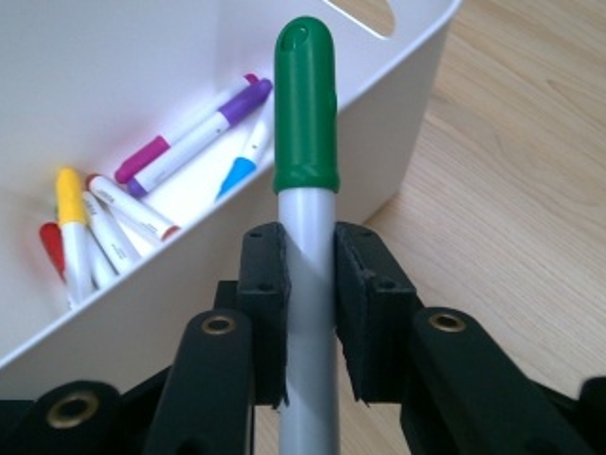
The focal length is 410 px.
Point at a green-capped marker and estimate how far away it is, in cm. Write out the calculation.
Pixel: (303, 46)
Opposite edges: (275, 105), (336, 105)
Span in pixels = 336 - 275 = 61 px
Physical span ~ 1.6 cm
Distance = focal length * physical span / span in pixels = 410 * 1.6 / 61 = 10.8 cm
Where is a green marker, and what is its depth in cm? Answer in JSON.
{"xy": [307, 177], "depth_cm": 9.7}
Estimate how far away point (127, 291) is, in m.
0.133
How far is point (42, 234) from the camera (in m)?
0.293
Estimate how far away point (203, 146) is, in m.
0.315
